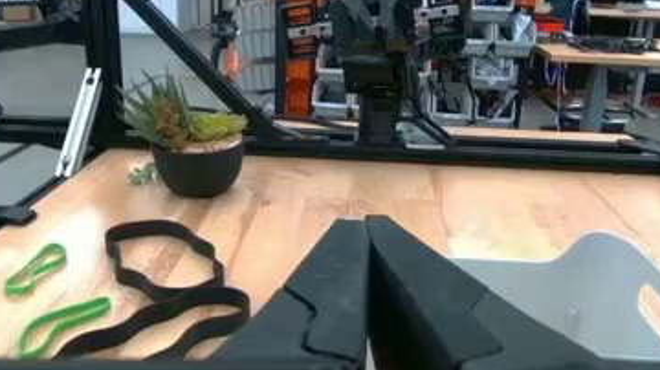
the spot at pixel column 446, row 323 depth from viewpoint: 2.6 in
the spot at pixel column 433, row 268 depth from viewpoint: 3.2 in
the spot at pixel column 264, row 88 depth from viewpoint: 108.1 in
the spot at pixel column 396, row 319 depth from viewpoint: 3.1 in
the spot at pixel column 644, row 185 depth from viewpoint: 27.7 in
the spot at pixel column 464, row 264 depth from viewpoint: 15.5 in
